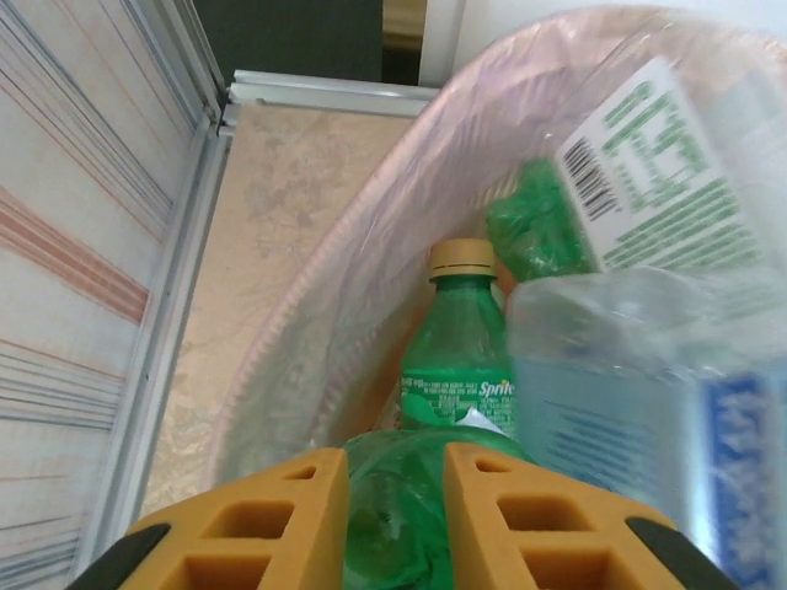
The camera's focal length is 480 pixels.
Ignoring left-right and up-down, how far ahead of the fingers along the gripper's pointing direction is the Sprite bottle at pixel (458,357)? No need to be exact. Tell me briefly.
Roughly 80 millimeters.

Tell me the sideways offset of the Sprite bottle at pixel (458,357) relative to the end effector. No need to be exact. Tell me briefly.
Just about 24 millimeters to the right.

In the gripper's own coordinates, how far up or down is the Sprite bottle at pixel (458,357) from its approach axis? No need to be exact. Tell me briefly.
You'd move 28 millimeters down.

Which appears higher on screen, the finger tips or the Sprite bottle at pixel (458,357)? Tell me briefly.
The Sprite bottle at pixel (458,357) is higher in the photo.

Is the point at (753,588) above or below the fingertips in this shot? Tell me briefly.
In the shot, the point at (753,588) is below the fingertips.

